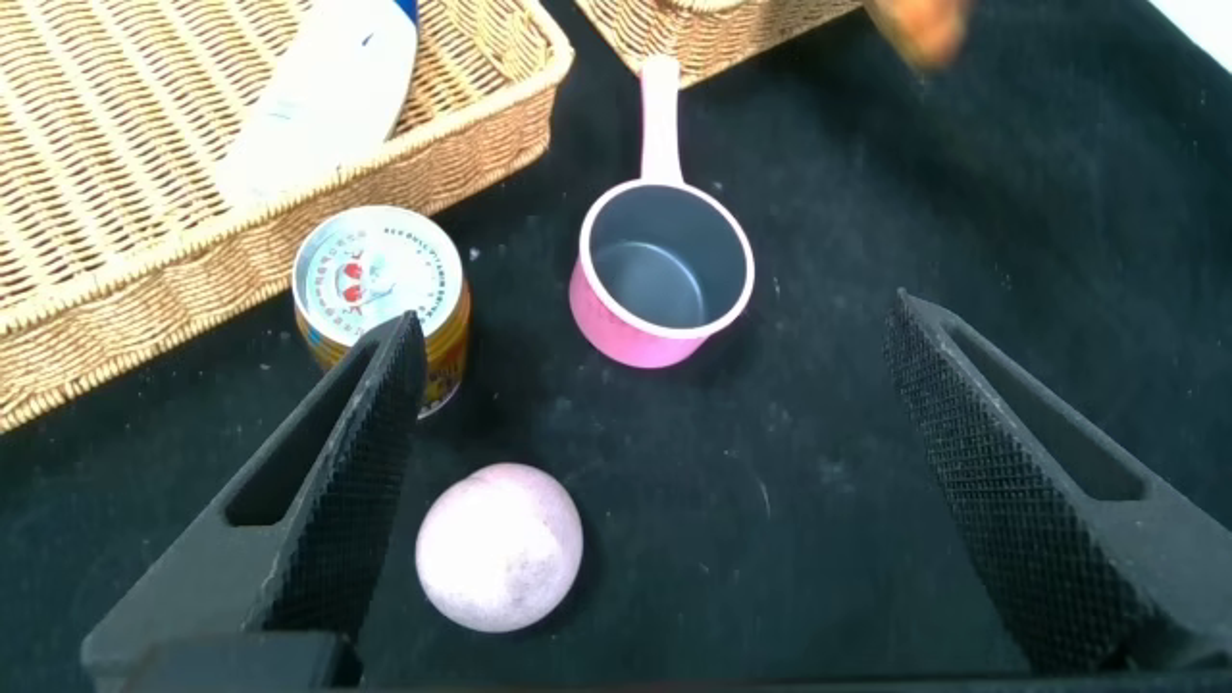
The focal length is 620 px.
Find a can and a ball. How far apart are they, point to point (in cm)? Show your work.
Can: pixel (378, 260), depth ≈ 23.3 cm
Ball: pixel (497, 545), depth ≈ 24.0 cm
Difference across the image ≈ 11.8 cm
Depth difference = 24.0 − 23.3 = 0.7 cm
Straight-line distance = √(difference across the image² + depth difference²) = √(11.8² + 0.7²) = 11.8 cm
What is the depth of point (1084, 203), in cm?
47.1
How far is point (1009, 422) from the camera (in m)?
0.088
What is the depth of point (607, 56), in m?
0.414
